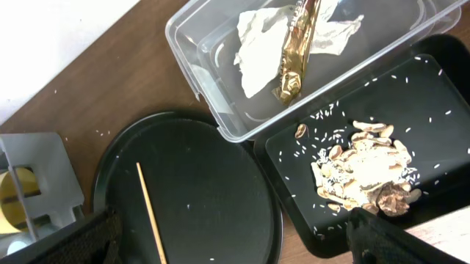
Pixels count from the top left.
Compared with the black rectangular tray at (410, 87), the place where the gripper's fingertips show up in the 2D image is lower.
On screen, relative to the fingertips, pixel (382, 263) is lower.
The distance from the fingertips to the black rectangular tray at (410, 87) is 33.2 cm.
